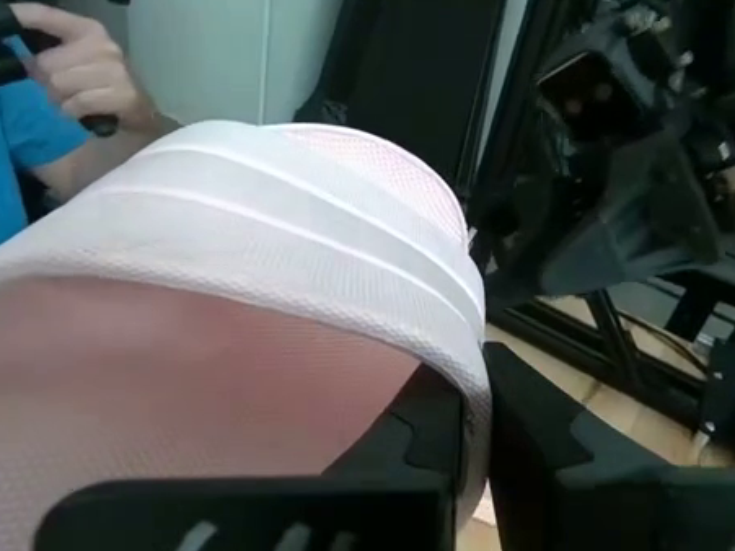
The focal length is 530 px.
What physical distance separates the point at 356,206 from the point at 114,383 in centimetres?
6.8

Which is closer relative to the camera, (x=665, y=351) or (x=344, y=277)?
(x=344, y=277)

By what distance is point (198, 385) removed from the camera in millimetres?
127

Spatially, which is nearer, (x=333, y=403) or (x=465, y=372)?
(x=465, y=372)

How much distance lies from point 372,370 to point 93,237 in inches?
2.54

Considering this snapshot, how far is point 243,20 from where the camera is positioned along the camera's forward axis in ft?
8.900

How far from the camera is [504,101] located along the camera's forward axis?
0.538 meters

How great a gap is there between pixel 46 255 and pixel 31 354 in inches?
1.69

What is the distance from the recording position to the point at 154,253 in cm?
8.1

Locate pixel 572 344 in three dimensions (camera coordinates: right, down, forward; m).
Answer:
(0.245, 0.082, 0.606)

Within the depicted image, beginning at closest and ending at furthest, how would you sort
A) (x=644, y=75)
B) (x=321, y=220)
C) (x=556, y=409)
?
(x=556, y=409) < (x=321, y=220) < (x=644, y=75)

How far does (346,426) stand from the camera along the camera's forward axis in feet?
0.413

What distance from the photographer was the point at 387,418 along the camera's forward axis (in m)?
0.072

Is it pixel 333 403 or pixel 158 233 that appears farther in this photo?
pixel 333 403

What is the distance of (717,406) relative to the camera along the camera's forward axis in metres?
0.523

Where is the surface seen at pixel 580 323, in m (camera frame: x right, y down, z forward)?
(0.270, 0.061, 0.642)

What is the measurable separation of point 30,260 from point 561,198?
8.19 inches

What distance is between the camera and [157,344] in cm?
12.4

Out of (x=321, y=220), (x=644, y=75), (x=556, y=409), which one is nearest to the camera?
(x=556, y=409)

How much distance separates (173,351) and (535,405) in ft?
0.279

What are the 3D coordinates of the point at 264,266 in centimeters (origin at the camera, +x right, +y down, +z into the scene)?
(-1.5, -0.1, 8.2)

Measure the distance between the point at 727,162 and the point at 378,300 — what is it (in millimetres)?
177

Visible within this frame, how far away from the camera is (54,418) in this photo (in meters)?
0.119
